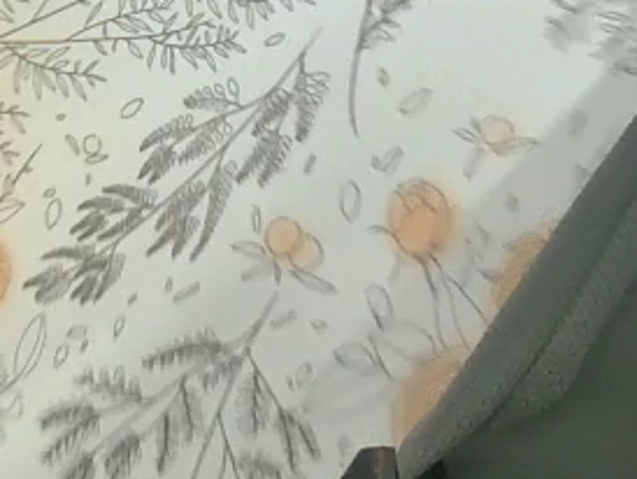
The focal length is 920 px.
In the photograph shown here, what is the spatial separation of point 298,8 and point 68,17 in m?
0.07

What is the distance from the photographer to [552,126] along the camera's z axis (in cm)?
22.9

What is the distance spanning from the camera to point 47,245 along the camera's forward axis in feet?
0.93

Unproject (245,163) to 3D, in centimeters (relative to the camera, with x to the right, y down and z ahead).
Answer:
(-2.0, -2.0, 26.0)

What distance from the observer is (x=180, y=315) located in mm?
263

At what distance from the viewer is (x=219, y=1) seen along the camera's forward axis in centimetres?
26.9

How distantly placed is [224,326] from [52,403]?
61mm

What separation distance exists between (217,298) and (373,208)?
5.1cm

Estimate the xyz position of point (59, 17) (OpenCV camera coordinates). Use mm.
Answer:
(-76, -64, 288)

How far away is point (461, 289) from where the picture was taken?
0.766ft

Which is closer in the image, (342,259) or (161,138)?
(342,259)

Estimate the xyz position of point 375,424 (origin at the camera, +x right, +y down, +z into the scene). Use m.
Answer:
(0.015, 0.049, 0.238)

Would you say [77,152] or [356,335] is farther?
[77,152]

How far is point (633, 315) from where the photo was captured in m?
0.17

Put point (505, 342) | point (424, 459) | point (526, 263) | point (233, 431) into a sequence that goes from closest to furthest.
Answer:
point (424, 459) < point (505, 342) < point (526, 263) < point (233, 431)

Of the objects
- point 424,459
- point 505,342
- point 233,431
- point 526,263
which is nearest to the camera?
point 424,459

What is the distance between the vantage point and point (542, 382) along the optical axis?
0.17 metres

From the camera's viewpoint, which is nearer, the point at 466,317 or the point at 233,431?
the point at 466,317

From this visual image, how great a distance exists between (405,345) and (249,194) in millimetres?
61

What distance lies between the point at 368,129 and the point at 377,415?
0.08 meters

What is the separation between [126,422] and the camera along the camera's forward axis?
0.874ft

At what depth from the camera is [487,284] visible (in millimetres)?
231
